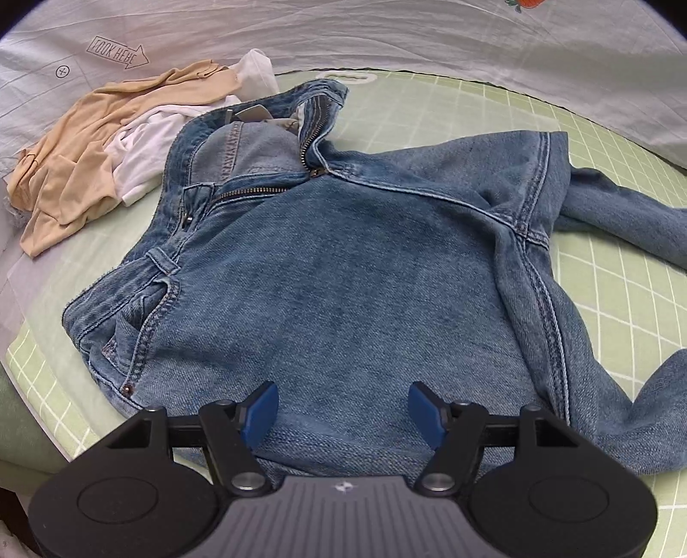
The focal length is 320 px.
(1) Let me know the depth of the spot at (161, 177). In millimeters, please. Return JSON.
Solution: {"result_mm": 308}
(2) Tell me if the spot at (538, 148) is nearer to the camera than 500 millimeters. Return JSON.
Solution: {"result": true}
(3) Which one's further back, the spot at (133, 378) or the spot at (214, 244)? Return JSON.
Solution: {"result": "spot at (214, 244)"}
